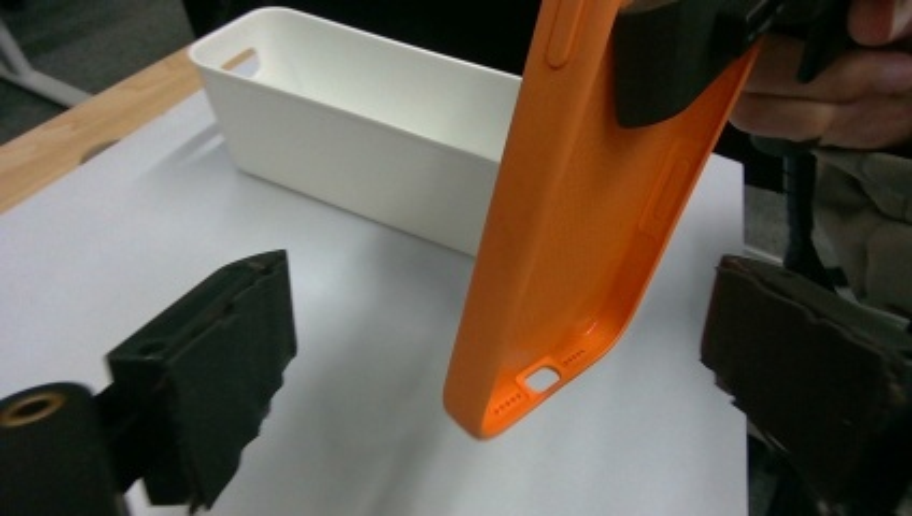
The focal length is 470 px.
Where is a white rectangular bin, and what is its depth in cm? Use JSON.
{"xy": [355, 130], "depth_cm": 28.2}
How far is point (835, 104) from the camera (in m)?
0.152
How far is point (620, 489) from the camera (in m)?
0.246
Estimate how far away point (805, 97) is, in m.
0.149
